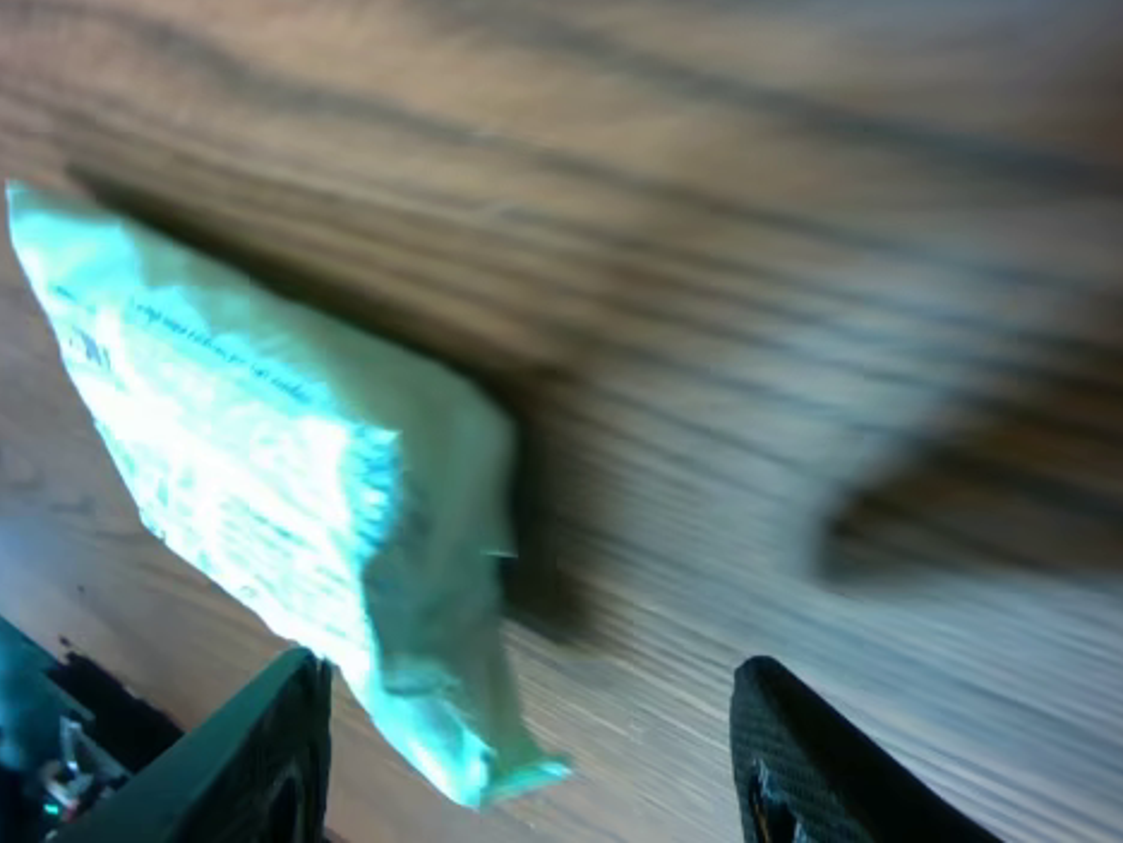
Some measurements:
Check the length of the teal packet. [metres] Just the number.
0.115
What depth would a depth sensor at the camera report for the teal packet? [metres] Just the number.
0.113
